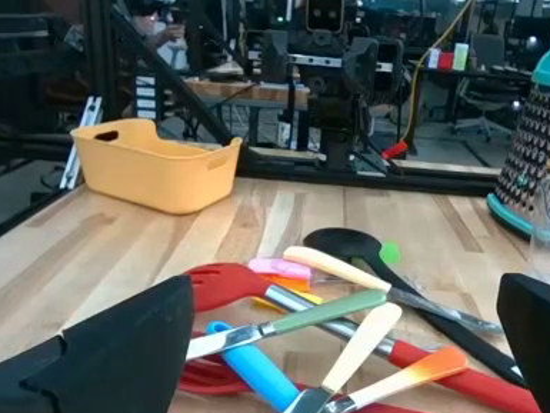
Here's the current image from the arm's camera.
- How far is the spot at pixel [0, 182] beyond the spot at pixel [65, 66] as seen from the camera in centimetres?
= 183.4
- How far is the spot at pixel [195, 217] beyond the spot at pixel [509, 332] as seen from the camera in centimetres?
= 47.9
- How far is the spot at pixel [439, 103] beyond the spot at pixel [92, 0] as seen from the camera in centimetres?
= 306.3
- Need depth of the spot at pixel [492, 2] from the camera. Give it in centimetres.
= 335.0
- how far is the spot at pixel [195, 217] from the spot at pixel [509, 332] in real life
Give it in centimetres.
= 50.2
